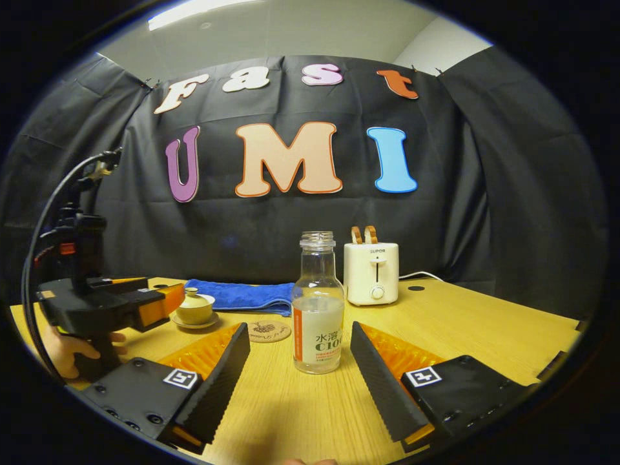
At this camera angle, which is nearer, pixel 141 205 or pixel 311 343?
pixel 311 343

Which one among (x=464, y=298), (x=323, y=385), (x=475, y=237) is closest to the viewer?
(x=323, y=385)

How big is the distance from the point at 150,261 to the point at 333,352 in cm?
81.4

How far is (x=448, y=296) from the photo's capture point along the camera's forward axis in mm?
473

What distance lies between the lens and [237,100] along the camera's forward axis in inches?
26.72

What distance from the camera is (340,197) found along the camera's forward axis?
26.88 inches

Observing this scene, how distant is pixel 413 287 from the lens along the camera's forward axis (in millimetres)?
617

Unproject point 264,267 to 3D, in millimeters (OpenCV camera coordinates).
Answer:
(-159, 137, 695)

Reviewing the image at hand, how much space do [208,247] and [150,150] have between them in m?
0.628

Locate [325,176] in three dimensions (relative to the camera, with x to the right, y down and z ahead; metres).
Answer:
(0.053, -0.216, 0.676)

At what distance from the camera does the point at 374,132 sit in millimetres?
682

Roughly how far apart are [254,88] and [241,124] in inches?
10.03

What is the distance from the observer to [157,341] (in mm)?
231

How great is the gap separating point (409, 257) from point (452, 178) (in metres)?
0.420

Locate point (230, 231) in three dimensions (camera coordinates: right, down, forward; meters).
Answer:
(-0.279, -0.005, 0.683)

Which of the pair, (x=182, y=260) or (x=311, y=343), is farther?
(x=182, y=260)

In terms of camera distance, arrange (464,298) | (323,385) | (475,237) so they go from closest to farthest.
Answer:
1. (323,385)
2. (464,298)
3. (475,237)

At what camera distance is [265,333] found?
32.5 centimetres

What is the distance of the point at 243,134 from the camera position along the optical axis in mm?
669

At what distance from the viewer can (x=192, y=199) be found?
672 millimetres

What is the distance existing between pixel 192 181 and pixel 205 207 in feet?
0.418

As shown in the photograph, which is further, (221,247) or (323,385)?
(221,247)

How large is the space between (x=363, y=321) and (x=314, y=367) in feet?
0.683
